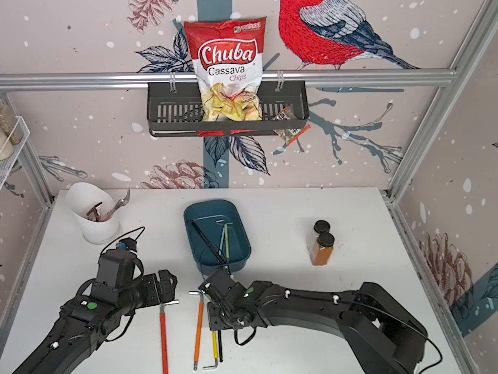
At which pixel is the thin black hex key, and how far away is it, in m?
(218, 257), 1.062 m
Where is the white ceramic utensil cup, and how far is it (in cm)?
(93, 206), 104.9 cm
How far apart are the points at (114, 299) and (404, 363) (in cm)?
44.8
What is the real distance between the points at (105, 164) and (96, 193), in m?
0.17
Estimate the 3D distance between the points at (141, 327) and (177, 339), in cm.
9.8
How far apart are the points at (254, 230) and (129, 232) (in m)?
0.57
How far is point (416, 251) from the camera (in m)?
1.14
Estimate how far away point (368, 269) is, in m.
1.04
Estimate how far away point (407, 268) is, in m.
1.05
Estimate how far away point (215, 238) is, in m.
1.11
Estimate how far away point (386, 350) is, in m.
0.49
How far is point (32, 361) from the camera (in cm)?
49.2
